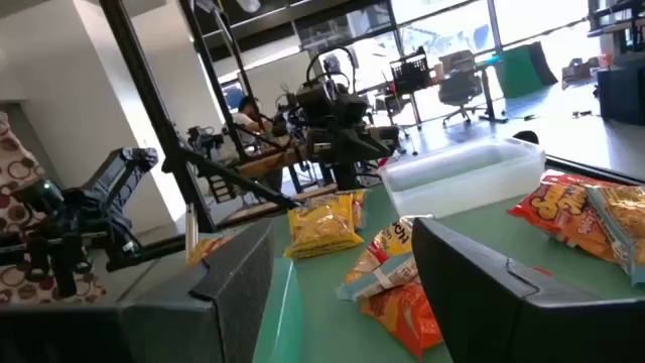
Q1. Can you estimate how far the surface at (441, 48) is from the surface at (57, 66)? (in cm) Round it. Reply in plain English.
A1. Straight-line distance, the surface at (57, 66) to the surface at (441, 48): 424 centimetres.

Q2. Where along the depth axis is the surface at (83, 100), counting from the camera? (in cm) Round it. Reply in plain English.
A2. Along the camera's viewing axis, the surface at (83, 100) is 342 centimetres out.

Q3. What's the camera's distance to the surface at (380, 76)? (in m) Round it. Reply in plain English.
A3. Looking through the camera, the surface at (380, 76) is about 4.01 metres away.

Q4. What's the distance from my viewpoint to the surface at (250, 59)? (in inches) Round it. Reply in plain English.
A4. The surface at (250, 59) appears at a camera distance of 156 inches.

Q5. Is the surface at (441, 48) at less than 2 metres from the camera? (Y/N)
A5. N

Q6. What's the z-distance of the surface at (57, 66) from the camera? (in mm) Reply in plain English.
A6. In this image, the depth of the surface at (57, 66) is roughly 3335 millimetres.

